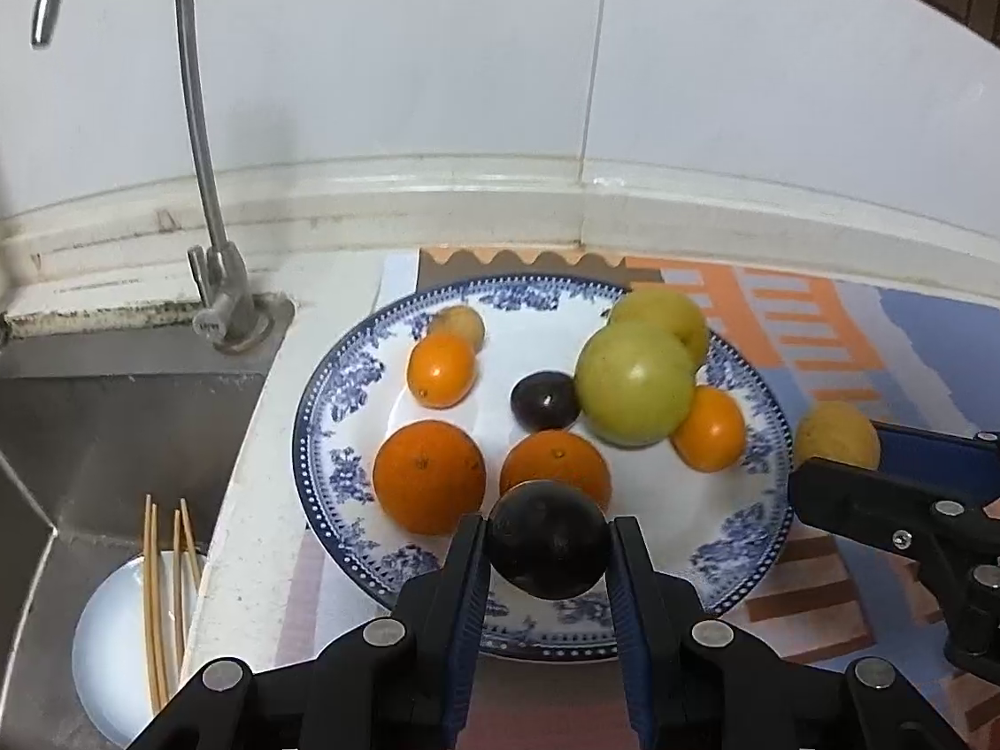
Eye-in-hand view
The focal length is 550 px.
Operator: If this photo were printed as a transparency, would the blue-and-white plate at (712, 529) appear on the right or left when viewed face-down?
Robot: left
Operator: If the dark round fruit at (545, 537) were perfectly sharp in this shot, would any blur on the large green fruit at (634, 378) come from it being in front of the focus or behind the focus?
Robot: behind the focus
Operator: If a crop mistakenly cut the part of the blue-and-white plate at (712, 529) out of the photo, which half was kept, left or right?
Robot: left
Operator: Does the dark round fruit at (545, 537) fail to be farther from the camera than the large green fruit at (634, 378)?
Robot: yes
